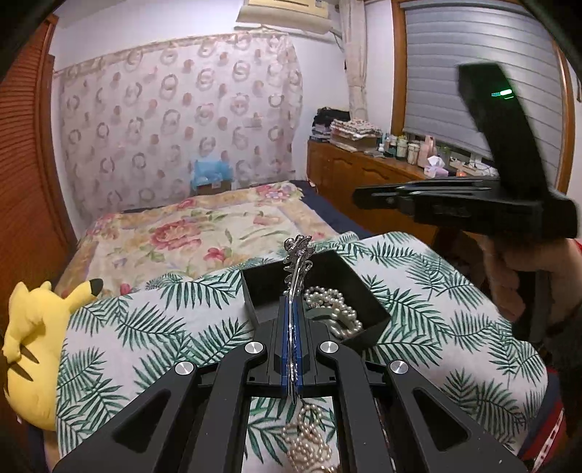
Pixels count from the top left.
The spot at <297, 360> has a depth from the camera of 3.1 in.
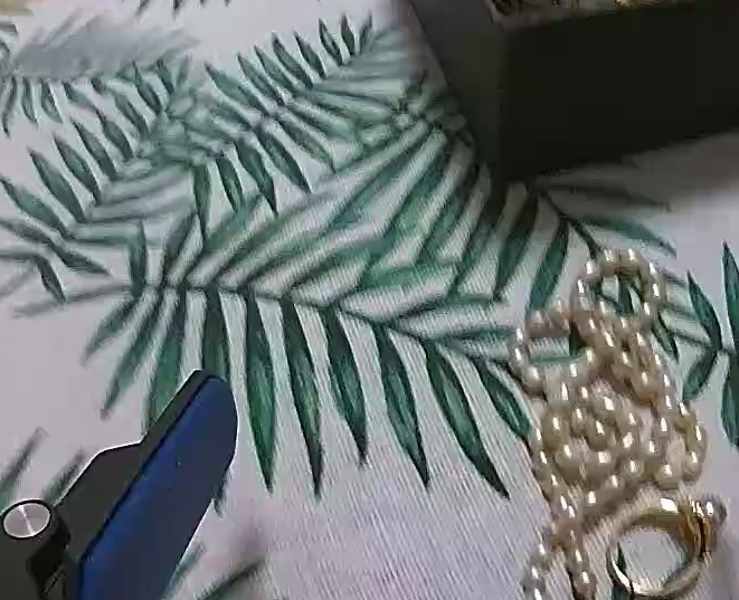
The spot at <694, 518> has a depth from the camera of 5.1 in.
